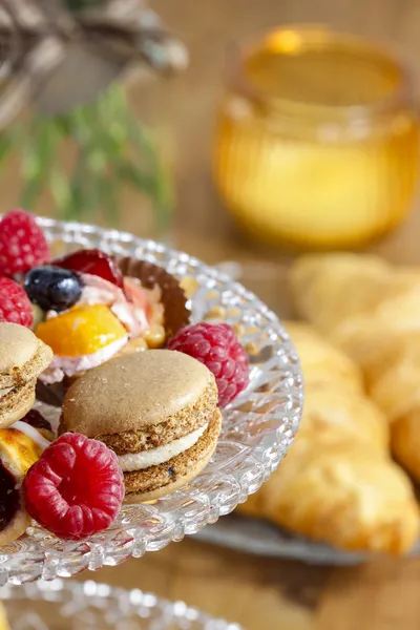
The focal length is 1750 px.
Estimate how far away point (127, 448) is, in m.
0.396
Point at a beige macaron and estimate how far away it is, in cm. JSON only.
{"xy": [148, 417], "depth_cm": 39.6}
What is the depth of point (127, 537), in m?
0.385
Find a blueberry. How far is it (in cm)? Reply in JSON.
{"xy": [53, 288], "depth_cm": 43.7}
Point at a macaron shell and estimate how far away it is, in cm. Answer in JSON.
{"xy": [133, 393], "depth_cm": 40.3}
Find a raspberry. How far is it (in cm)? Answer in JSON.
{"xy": [75, 487], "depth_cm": 38.2}
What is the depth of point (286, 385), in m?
0.435
